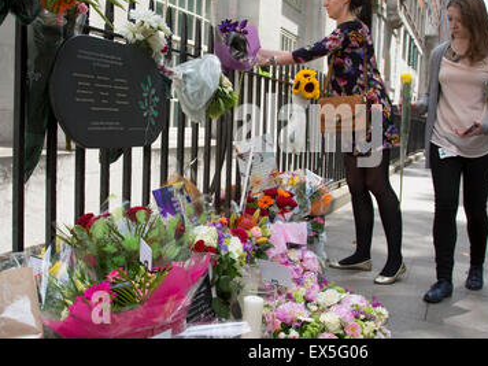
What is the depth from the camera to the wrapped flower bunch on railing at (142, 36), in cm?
226.8
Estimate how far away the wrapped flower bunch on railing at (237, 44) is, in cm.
294.9
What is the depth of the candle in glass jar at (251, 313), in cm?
184.5
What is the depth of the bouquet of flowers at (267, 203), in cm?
327.9
